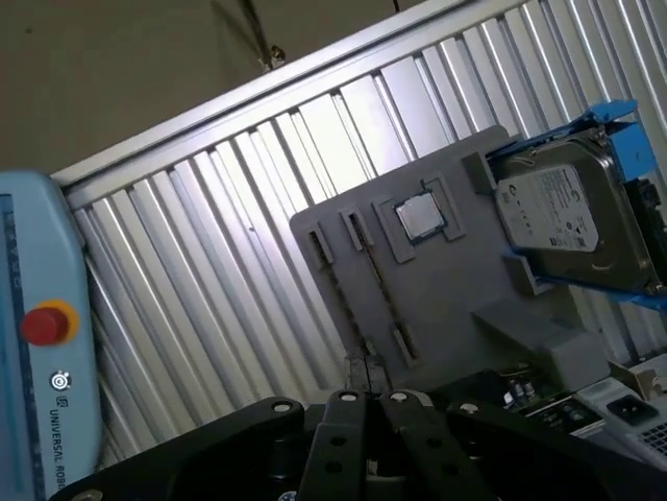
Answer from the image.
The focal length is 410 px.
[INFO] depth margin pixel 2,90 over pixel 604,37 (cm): 75.5
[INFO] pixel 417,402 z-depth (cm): 11.9
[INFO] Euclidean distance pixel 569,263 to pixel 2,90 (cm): 142.7
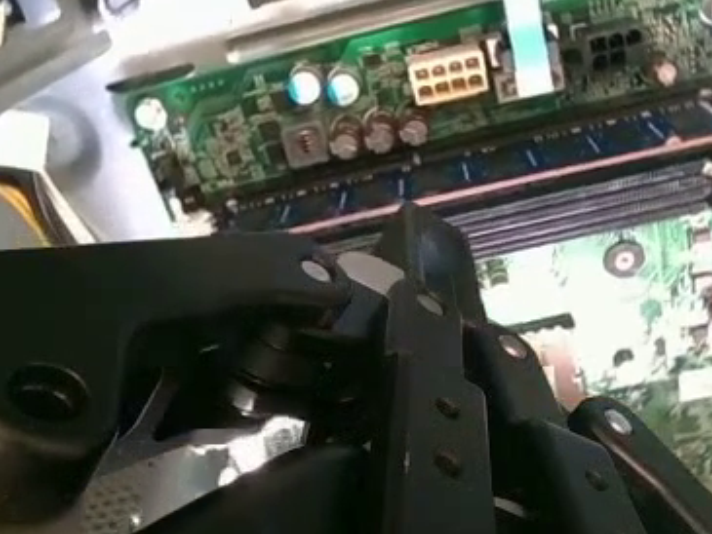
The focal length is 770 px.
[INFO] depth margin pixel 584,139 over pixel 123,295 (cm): 9.9
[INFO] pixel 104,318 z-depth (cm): 8.2
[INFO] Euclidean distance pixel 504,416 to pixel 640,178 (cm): 12.4
